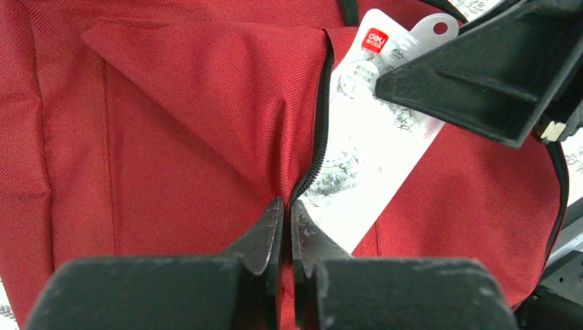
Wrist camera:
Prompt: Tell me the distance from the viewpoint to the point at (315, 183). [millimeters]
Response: 176 mm.

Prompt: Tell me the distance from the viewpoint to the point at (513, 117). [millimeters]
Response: 150 mm.

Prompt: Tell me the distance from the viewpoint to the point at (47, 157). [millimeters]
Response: 166 mm.

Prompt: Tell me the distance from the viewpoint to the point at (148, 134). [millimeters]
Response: 174 mm.

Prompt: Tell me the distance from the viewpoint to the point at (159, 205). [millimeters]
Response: 175 mm.

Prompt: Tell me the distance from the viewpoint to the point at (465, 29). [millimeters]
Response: 176 mm.

